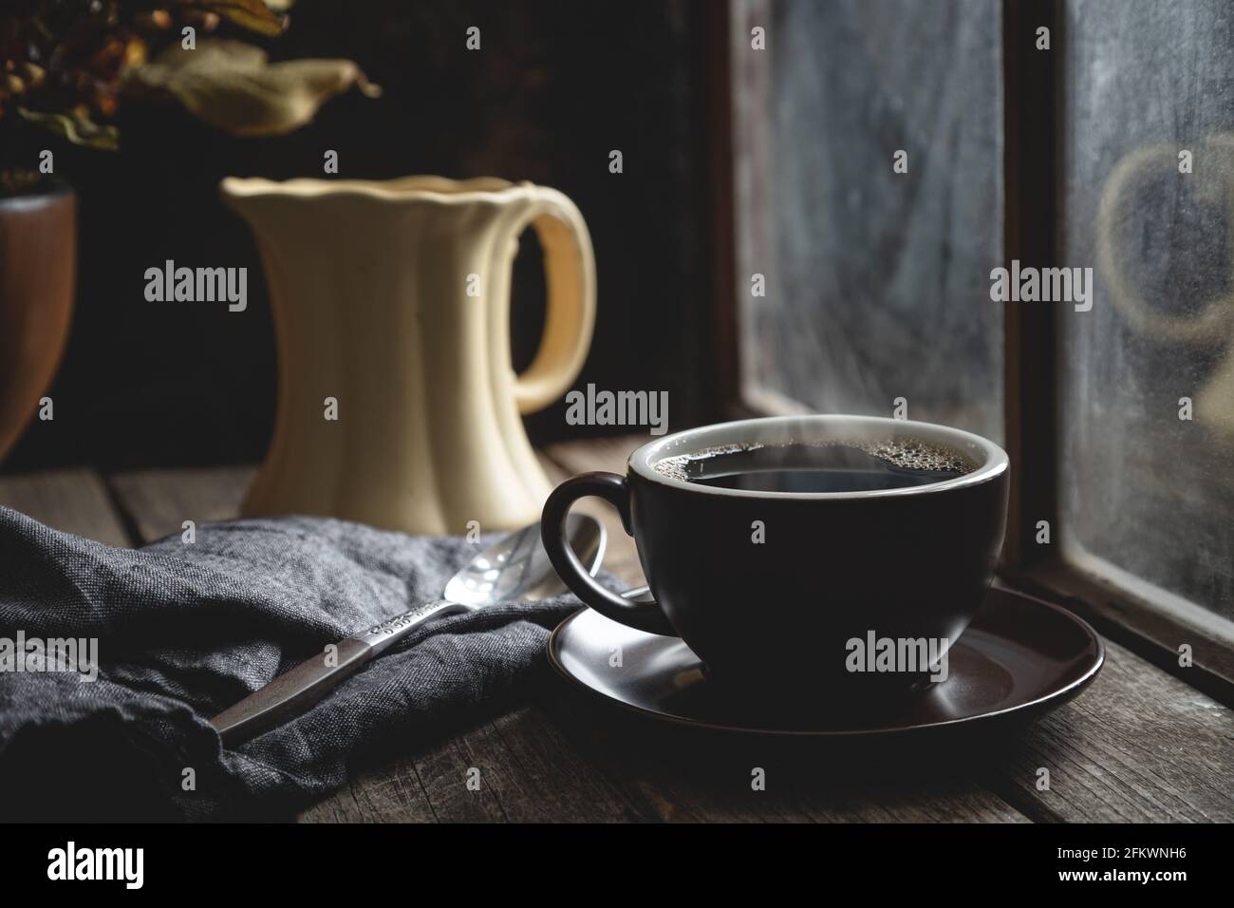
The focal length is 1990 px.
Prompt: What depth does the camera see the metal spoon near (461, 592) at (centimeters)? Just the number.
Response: 64.1

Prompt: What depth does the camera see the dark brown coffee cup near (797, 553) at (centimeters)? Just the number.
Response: 51.3

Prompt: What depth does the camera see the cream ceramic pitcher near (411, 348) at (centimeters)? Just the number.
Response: 76.7

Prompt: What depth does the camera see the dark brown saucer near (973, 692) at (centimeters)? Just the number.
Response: 54.5

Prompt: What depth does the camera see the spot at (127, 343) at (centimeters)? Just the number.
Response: 91.3

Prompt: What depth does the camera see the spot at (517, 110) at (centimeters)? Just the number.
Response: 93.7

